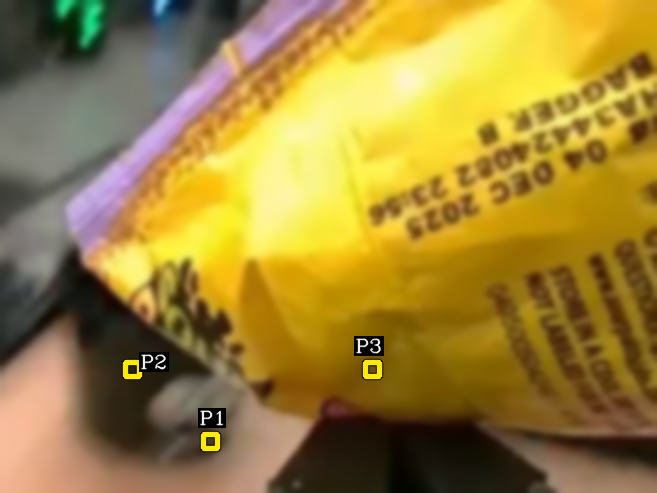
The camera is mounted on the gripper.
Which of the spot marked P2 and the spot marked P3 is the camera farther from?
spot marked P2

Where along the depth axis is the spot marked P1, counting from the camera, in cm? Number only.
53.8

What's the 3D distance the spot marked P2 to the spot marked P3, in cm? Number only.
43.3

